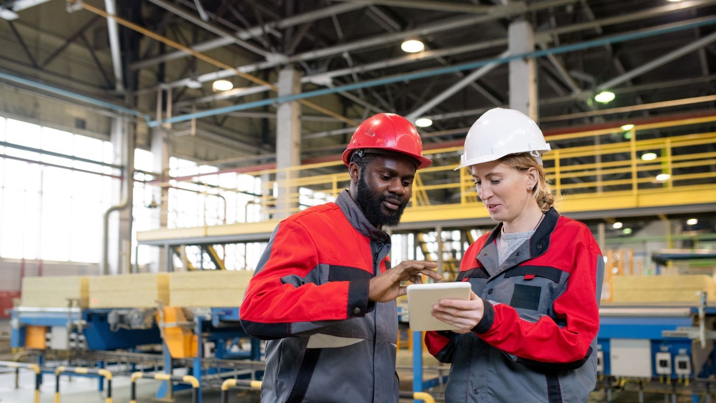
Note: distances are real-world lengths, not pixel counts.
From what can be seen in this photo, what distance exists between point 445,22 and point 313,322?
1470cm

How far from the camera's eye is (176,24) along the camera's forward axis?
20.3 m

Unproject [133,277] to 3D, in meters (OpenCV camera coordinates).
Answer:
(-3.72, 1.26, 10.02)

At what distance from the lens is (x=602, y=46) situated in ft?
63.2

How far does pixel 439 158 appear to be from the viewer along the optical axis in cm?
2514

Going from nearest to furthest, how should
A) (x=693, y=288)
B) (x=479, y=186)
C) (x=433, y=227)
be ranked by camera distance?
(x=479, y=186), (x=693, y=288), (x=433, y=227)

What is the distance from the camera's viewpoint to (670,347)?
21.8 ft

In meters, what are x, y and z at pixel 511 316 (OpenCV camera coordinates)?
(0.53, 0.40, 2.09)

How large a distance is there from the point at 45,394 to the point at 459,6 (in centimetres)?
1175

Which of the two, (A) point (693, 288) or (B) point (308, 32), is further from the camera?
(B) point (308, 32)

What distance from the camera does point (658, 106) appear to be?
1756 cm

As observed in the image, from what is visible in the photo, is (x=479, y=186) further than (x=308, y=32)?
No

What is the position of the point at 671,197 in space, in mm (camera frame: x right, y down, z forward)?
(5459, -72, 10516)

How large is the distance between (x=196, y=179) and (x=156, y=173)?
4.97 feet

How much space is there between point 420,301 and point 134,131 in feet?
71.8

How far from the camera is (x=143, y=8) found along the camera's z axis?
20047mm

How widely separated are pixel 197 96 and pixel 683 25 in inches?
695

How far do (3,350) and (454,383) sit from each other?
20270 mm

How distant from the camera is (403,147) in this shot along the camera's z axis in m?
2.56

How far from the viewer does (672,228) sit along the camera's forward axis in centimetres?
3894

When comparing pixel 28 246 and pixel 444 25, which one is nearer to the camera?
pixel 444 25

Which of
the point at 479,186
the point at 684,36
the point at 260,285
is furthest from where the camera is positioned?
the point at 684,36

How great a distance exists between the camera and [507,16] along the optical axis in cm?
1403
